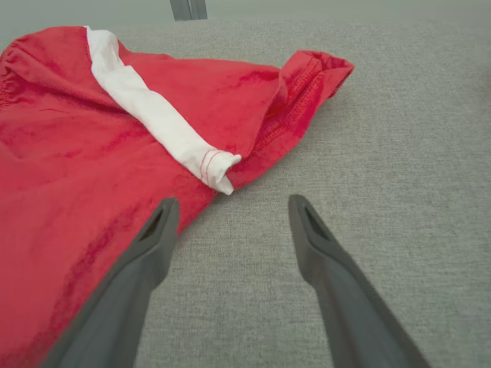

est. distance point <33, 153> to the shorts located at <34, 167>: 2.0 cm
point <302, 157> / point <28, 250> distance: 16.6 cm
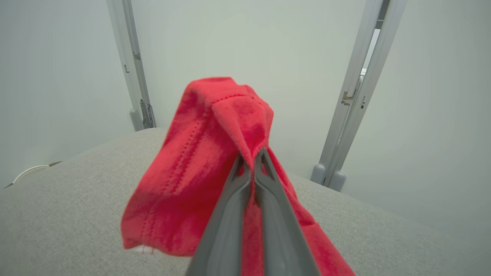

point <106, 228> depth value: 27.9 cm
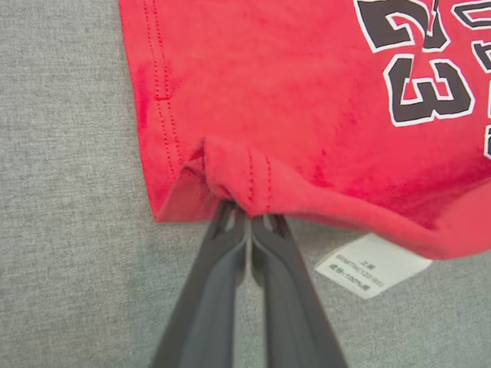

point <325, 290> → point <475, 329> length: 11.2 cm
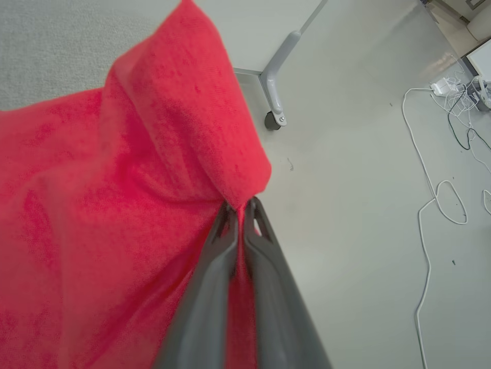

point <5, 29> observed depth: 19.1 cm
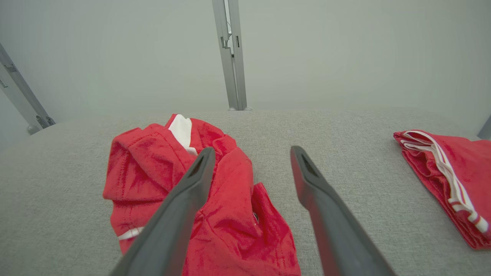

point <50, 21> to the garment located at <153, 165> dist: 95.3 cm
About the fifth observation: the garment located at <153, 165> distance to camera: 17.7 cm
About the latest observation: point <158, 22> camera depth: 64.1 cm
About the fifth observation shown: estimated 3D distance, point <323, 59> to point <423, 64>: 32.6 cm
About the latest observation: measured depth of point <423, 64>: 60.3 cm
